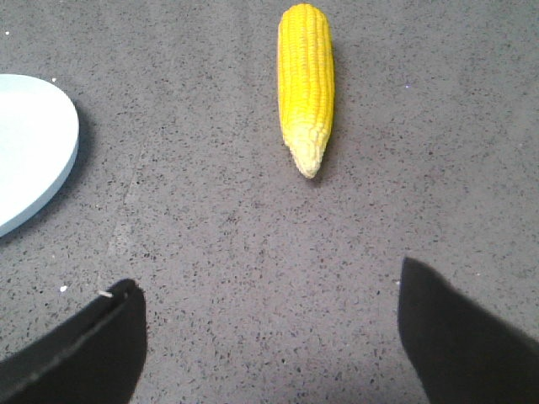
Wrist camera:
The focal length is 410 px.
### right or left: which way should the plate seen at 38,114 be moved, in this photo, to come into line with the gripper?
right

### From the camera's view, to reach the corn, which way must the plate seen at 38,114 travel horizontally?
right

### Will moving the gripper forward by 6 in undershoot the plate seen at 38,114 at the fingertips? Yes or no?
yes

